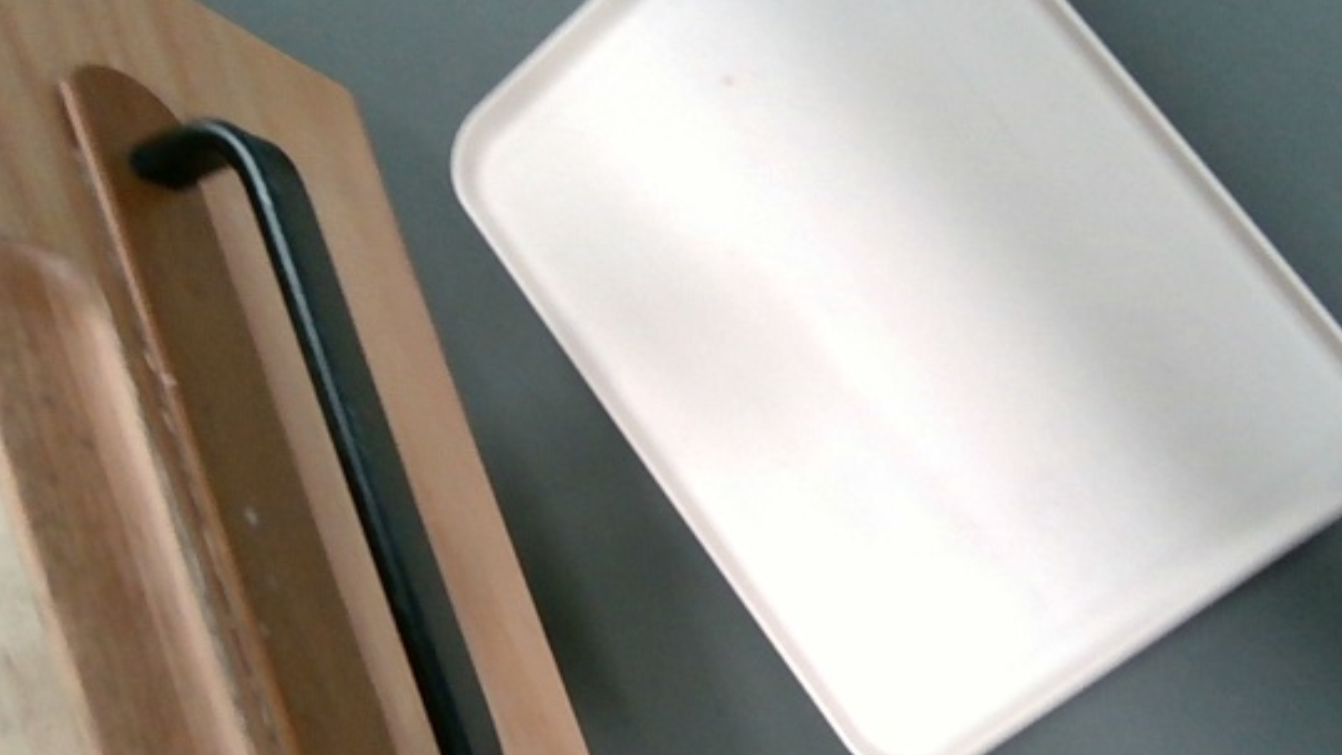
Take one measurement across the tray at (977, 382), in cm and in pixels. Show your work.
Real size ~ 27.7 cm
Edges: (653, 470), (1150, 108)
Size in the image = sqrt((1150 - 653)**2 + (470 - 108)**2) = 615 px
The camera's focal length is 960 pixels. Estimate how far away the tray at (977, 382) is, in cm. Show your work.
Depth = focal length * real size / size in the image = 960 * 27.7 / 615 = 43.2 cm
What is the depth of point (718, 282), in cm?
45.9
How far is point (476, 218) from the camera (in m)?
0.48
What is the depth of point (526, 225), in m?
0.48
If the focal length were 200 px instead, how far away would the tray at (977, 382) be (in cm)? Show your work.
Depth = focal length * real size / size in the image = 200 * 27.7 / 615 = 9.0 cm
